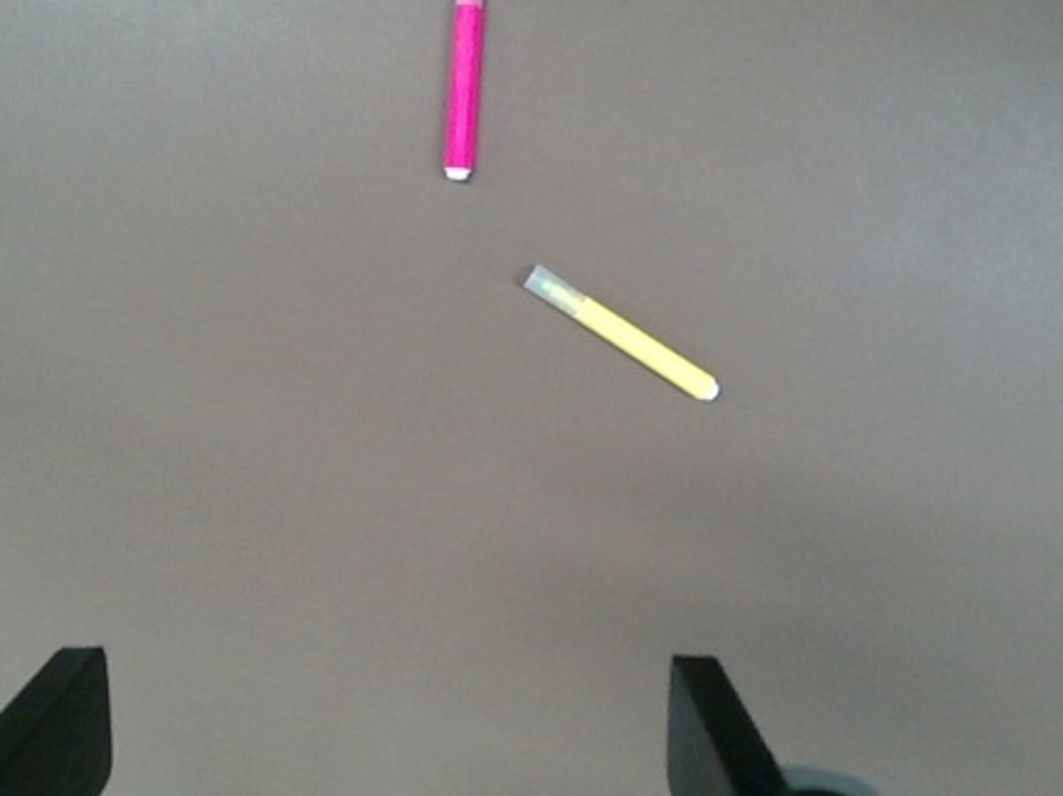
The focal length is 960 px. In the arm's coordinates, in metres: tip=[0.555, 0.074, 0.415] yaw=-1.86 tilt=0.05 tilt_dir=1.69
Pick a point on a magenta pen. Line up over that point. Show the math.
Magenta pen: at (467, 62)
Spot straight below the gripper: (470, 336)
Error right in the picture ≈ -0.001 m
Error up in the picture ≈ 0.159 m
Picture right, in the arm's axes = (cos(yaw), sin(yaw)) = (cos(-1.86), sin(-1.86)) = (-0.285, -0.958)
Picture up, in the arm's axes = (-sin(yaw), cos(yaw)) = (0.958, -0.285)
Move = error right * picture right + error up * picture up = -0.001 * (-0.285, -0.958) + 0.159 * (0.958, -0.285) = (0.153, -0.044) m
Goal = tip + move = (0.555, 0.074) + (0.153, -0.044) = (0.708, 0.030) m
Distance to move = sqrt(0.153^2 + (-0.044)^2) = 0.159 m
Lined up before the move (within 0.02 m)? 0.159 >= 0.02, so no
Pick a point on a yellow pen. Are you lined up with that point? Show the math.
Yellow pen: at (620, 336)
Spot straight below the gripper: (470, 336)
Error right in the picture ≈ 0.090 m
Error up in the picture ≈ 0.001 m
Picture right, in the arm's axes = (cos(yaw), sin(yaw)) = (cos(-1.86), sin(-1.86)) = (-0.285, -0.958)
Picture up, in the arm's axes = (-sin(yaw), cos(yaw)) = (0.958, -0.285)
Move = error right * picture right + error up * picture up = 0.090 * (-0.285, -0.958) + 0.001 * (0.958, -0.285) = (-0.025, -0.087) m
Goal = tip + move = (0.555, 0.074) + (-0.025, -0.087) = (0.530, -0.013) m
Distance to move = sqrt((-0.025)^2 + (-0.087)^2) = 0.091 m
Lined up (within 0.02 m)? 0.091 >= 0.02, so no
